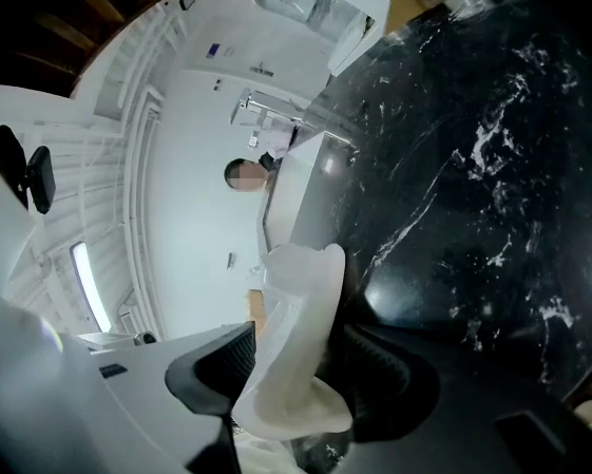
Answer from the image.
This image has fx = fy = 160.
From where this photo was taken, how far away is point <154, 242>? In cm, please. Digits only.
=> 211.9
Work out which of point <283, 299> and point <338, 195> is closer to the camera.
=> point <283, 299>
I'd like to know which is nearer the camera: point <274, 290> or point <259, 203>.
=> point <274, 290>
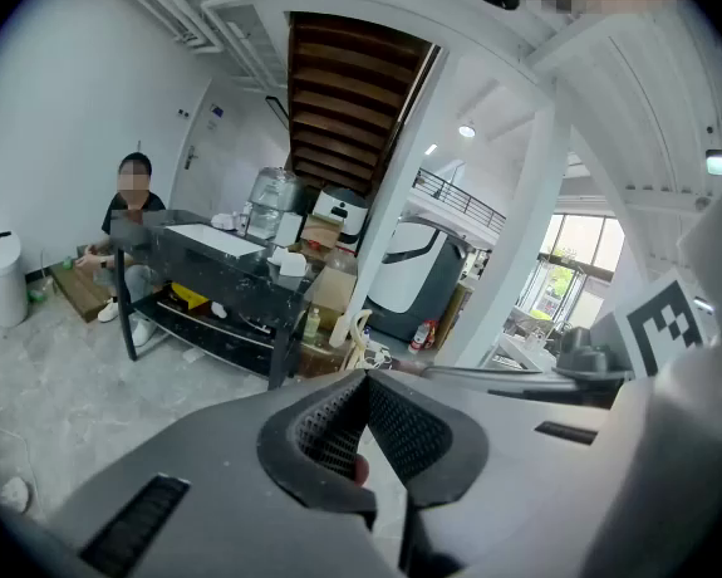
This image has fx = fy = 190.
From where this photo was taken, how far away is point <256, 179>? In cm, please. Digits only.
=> 172.8
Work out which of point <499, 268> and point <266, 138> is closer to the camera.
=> point <499, 268>
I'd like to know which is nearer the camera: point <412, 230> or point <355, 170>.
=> point <412, 230>
